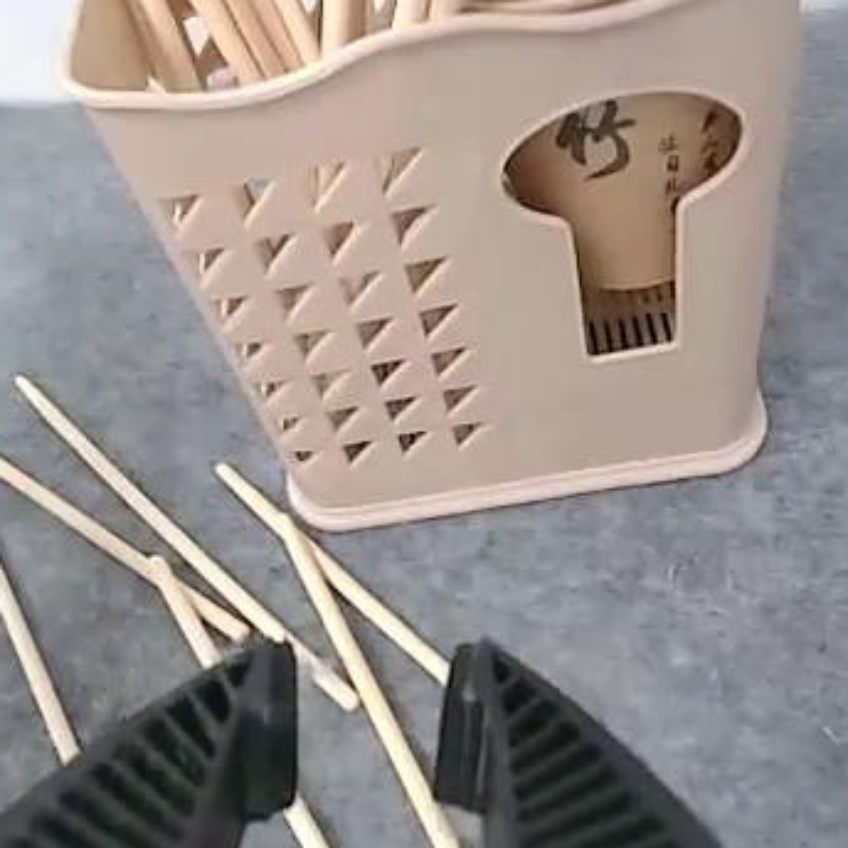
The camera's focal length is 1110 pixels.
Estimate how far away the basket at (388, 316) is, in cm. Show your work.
Real size ~ 13.4 cm
Opposite edges: (164, 244), (776, 199)
Apparent size = sqrt((776 - 164)**2 + (244 - 199)**2) = 614 px
Distance = focal length * real size / apparent size = 1110 * 13.4 / 614 = 24.2 cm
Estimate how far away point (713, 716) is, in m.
0.276
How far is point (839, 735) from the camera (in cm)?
26.6
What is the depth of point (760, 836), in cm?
25.7
